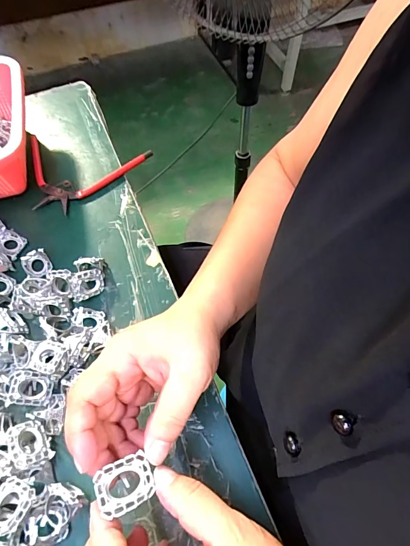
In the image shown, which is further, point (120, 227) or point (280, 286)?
point (120, 227)

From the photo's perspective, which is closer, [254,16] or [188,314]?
[188,314]

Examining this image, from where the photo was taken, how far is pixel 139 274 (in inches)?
13.59

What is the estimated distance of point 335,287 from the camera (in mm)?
178

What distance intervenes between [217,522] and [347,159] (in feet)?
0.676

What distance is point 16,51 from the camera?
5.371 ft

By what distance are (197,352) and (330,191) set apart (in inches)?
4.98

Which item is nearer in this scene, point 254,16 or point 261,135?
point 254,16

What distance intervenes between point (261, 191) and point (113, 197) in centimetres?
17.8

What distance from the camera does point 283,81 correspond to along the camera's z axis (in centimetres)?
176.5

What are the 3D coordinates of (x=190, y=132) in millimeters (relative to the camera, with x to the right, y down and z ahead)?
(-67, -651, 1562)

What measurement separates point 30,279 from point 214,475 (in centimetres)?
23.3

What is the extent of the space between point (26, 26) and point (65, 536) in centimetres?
194.7

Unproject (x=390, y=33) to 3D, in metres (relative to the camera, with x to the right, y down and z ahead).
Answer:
(0.091, -0.118, 0.167)

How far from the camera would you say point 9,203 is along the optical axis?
391mm

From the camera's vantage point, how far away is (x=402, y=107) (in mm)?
166

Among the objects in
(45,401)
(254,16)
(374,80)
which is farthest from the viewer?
(254,16)

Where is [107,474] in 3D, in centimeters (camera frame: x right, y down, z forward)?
(-5.5, 11.4, 19.2)

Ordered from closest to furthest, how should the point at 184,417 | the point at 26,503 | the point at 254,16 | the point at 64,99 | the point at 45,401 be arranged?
1. the point at 184,417
2. the point at 26,503
3. the point at 45,401
4. the point at 64,99
5. the point at 254,16

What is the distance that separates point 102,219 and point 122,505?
0.916 ft

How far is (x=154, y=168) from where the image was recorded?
1466 millimetres

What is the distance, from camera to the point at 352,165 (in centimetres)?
18.6

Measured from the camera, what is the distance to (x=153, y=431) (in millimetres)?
201
